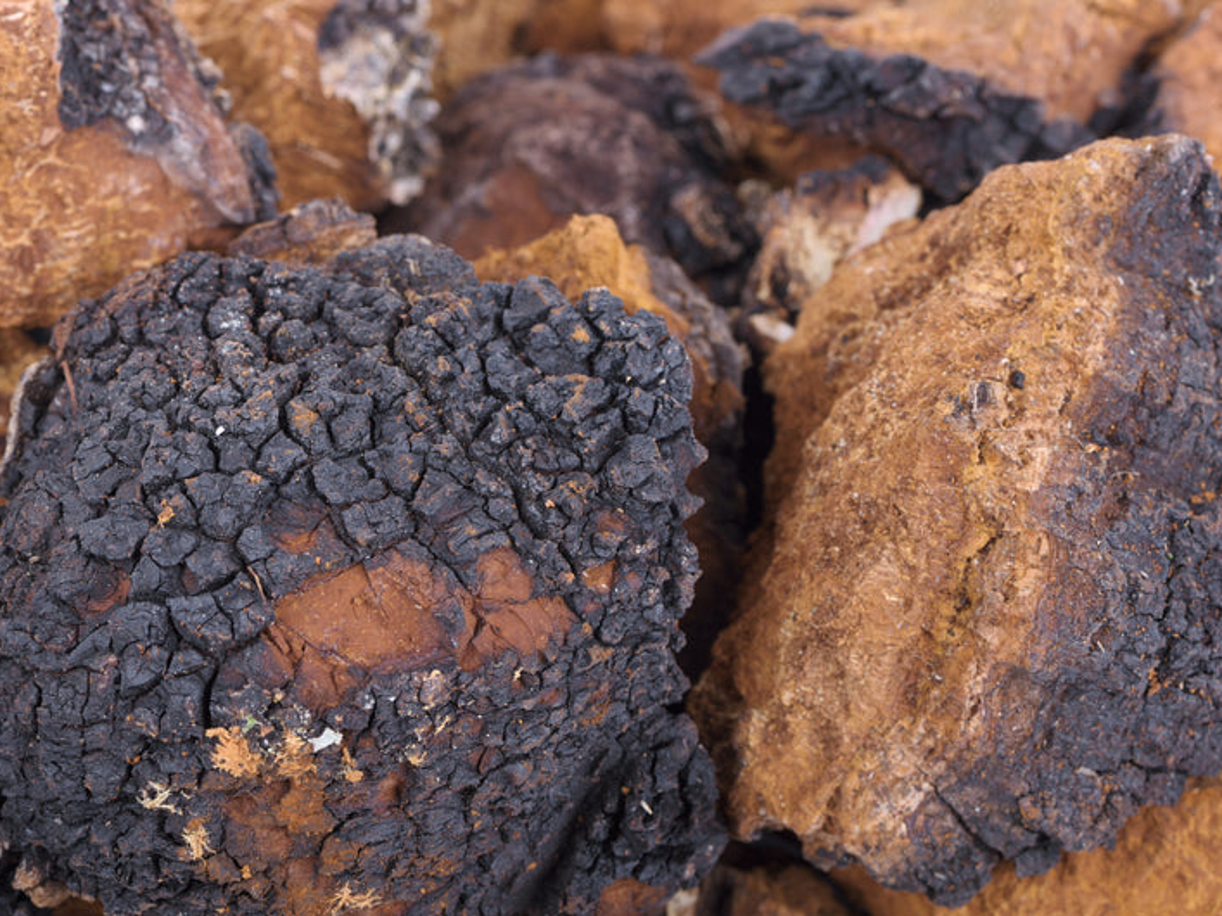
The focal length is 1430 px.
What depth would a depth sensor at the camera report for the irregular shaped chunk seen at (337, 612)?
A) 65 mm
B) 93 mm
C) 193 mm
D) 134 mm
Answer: B
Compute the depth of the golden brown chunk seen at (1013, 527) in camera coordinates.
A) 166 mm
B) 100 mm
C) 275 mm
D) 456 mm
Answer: B
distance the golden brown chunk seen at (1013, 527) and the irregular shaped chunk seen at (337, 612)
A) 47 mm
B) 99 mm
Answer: A
